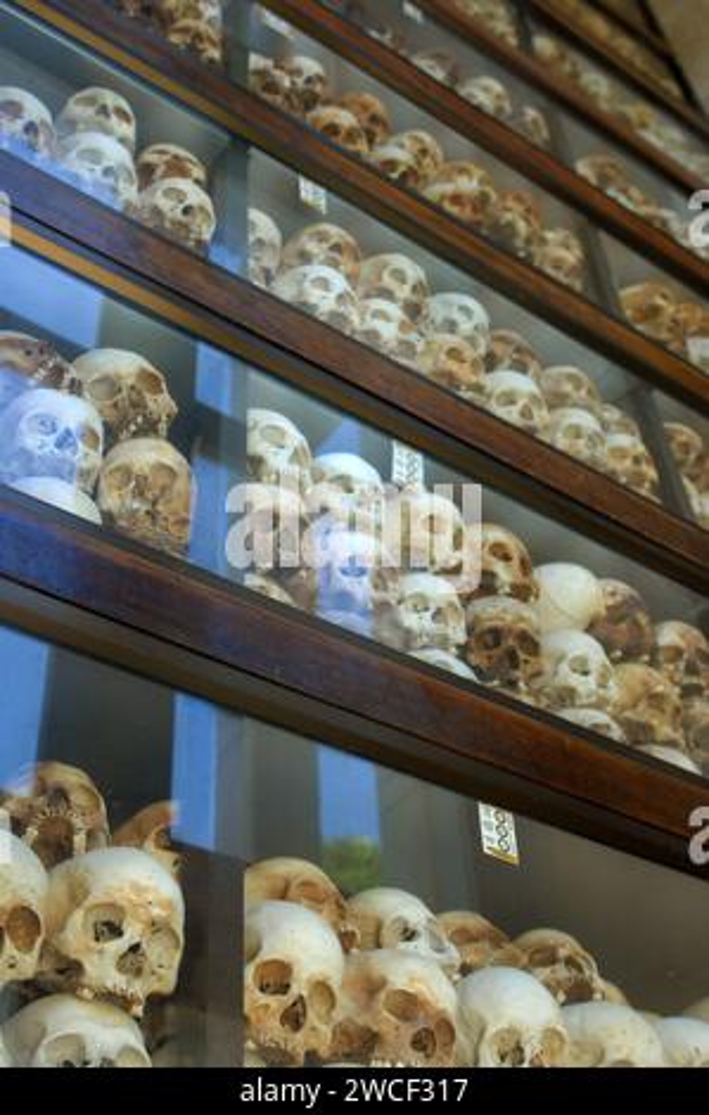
- Does the gap between the lens and the human skull @ (290, 980) exceed 1.2 m? Return JSON.
- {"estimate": true}
- Depth of the white skull @ (115, 928) from the viewer in meters? Return JSON.
- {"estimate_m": 2.16}
- What distance separates the surface at (473, 641) from the camera in meters? Return JSON.
- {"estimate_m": 2.90}
- Now find how far the surface at (473, 641) is from the human skull @ (290, 980). In meters, please. Return JSON.
- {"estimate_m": 0.77}
- the depth at the surface at (107, 117) in meters? Return JSON.
- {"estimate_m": 3.04}
- Report the point-to-point distance between the surface at (5, 456) and the white skull @ (115, 928). In meters, please. Return JSON.
- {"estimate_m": 0.57}
- Guess how far the surface at (5, 456) is from the lens. In meters, please. Return JSON.
- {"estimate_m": 2.46}
